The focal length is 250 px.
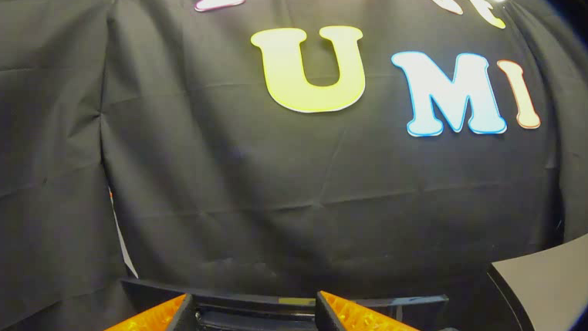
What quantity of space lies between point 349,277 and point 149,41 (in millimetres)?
1039

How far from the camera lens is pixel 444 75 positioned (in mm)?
636

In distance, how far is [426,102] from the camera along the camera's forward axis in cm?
65.8

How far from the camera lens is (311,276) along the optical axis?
26.88 inches

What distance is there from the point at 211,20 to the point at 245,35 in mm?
134

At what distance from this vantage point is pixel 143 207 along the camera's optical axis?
598 millimetres

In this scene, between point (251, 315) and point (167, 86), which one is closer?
point (251, 315)

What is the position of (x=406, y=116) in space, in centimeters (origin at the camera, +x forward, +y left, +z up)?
(67.0, -32.6, 16.9)

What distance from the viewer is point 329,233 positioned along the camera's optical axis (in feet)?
2.214

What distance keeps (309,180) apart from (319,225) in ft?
0.478

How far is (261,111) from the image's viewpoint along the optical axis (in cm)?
66.8

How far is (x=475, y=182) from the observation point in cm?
64.3

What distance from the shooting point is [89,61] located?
20.42 inches

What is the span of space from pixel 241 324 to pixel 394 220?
594 millimetres

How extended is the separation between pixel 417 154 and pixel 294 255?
19.08 inches

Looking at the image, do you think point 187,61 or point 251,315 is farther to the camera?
point 187,61

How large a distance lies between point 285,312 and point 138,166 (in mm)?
608

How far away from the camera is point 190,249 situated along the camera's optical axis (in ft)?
2.092

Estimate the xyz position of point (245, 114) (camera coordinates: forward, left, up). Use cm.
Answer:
(66.2, 12.8, 16.0)

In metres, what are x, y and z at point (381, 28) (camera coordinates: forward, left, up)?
(0.658, -0.292, 0.502)
